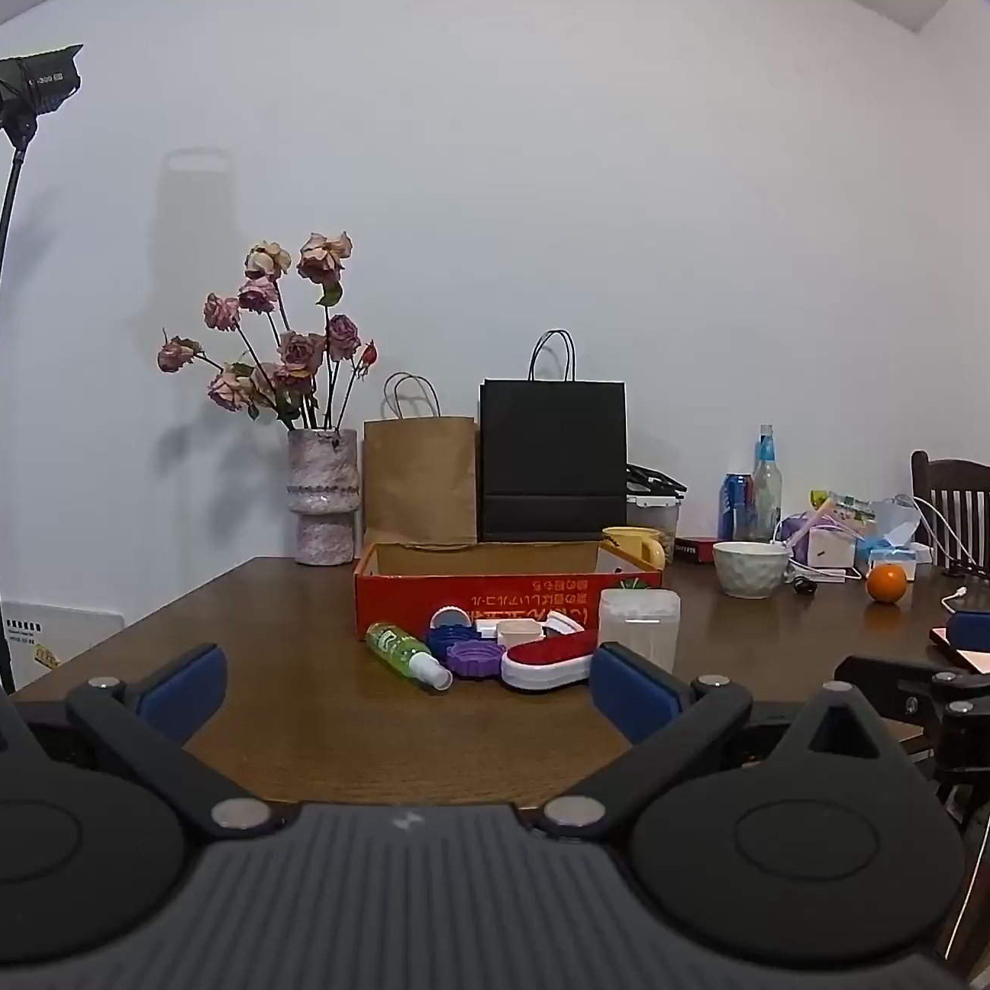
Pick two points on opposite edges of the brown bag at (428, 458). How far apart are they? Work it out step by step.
Actual size: about 20.8 cm
Opposite edges: (362, 458), (475, 458)
Size in the image = 475 - 362 = 113 px
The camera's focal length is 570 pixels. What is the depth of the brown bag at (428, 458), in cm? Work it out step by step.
Depth = focal length * actual size / size in the image = 570 * 20.8 / 113 = 104.9 cm
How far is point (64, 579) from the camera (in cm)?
116.5
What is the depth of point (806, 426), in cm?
100.2
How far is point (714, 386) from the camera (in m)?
1.016
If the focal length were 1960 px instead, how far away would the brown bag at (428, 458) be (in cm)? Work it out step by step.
Depth = focal length * actual size / size in the image = 1960 * 20.8 / 113 = 360.8 cm
